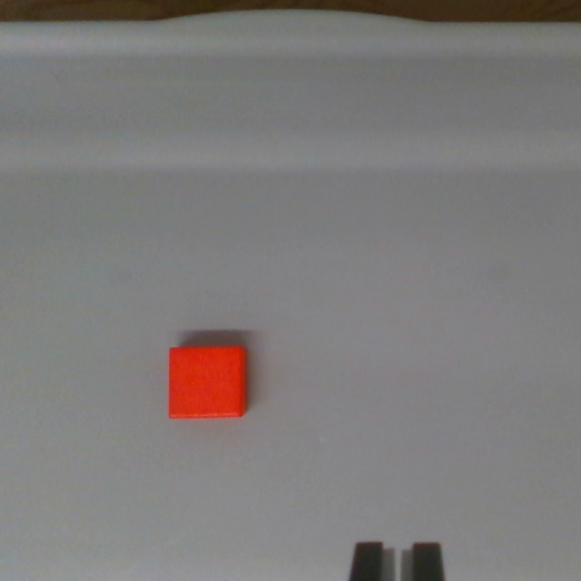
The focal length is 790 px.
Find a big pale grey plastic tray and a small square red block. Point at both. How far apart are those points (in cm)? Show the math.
Big pale grey plastic tray: pixel (502, 253), depth ≈ 52.0 cm
Small square red block: pixel (207, 376), depth ≈ 48.7 cm
Offset across the image ≈ 20.2 cm
Depth offset = 52.0 − 48.7 = 3.3 cm
Distance = √(offset across the image² + depth offset²) = √(20.2² + 3.3²) = 20.5 cm
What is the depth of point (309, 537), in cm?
50.3
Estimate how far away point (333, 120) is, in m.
0.516
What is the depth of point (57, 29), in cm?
39.4
